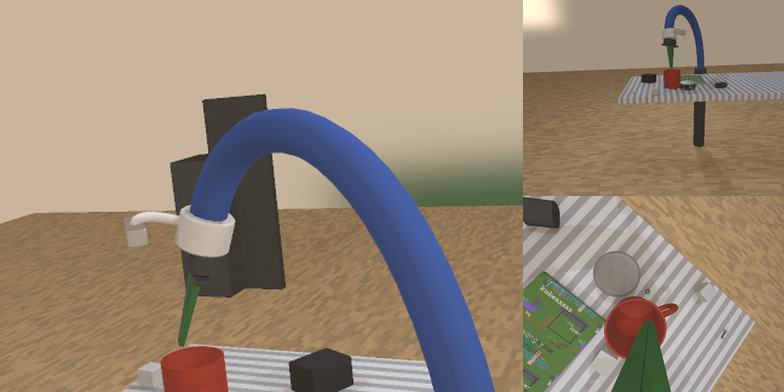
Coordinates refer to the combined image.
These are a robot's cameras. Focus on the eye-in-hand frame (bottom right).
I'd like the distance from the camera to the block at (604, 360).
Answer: Approx. 8.8 in.
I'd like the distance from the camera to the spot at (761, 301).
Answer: Approx. 42.9 in.
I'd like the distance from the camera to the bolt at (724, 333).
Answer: Approx. 11.9 in.
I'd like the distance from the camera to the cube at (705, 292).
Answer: Approx. 10.4 in.
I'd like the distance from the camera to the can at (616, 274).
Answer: Approx. 8.9 in.
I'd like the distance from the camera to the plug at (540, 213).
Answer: Approx. 8.3 in.
